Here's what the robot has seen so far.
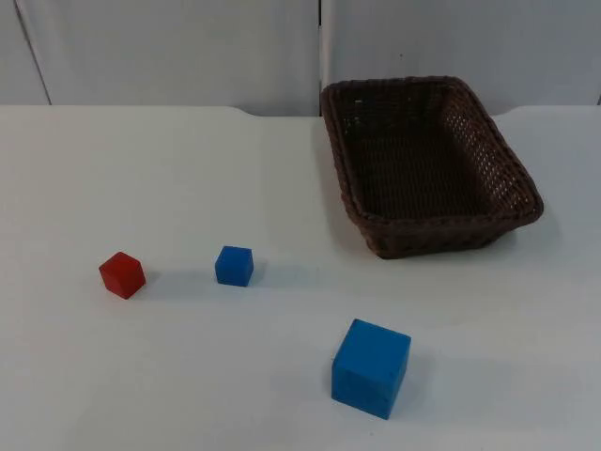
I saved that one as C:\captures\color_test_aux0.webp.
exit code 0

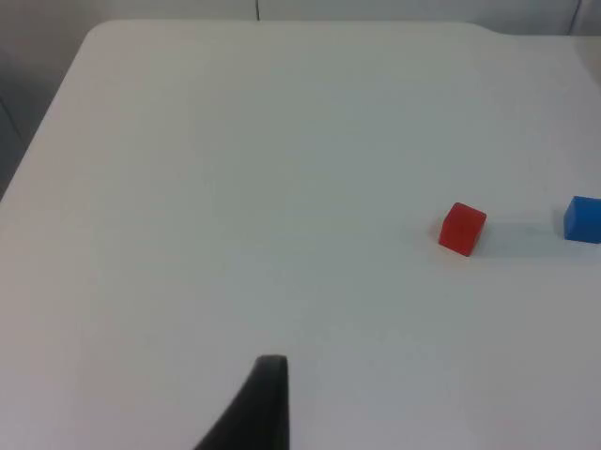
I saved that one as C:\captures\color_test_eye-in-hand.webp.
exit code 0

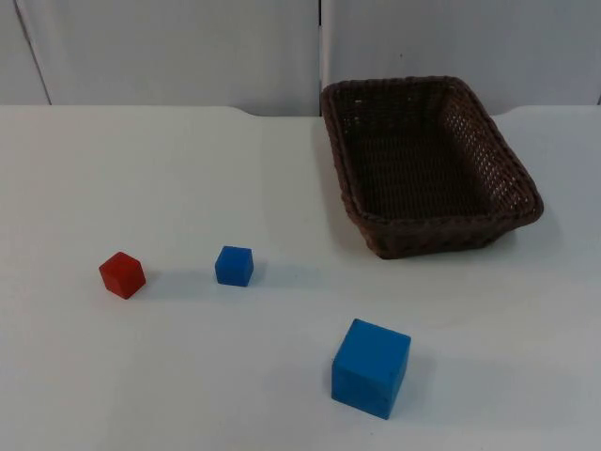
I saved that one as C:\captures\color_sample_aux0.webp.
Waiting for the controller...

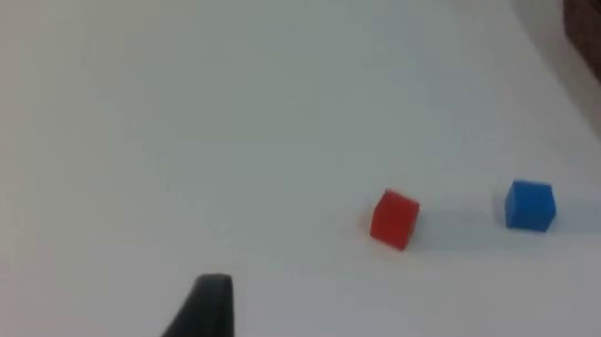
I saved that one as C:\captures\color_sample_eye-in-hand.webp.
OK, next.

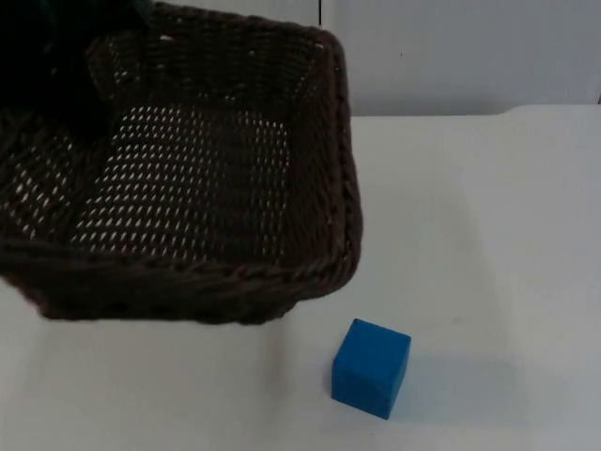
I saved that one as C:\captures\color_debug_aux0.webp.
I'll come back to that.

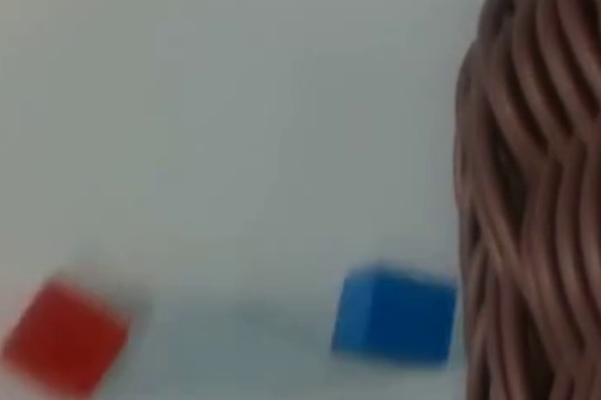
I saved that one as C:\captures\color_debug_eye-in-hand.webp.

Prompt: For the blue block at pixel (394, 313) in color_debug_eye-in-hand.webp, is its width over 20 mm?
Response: yes

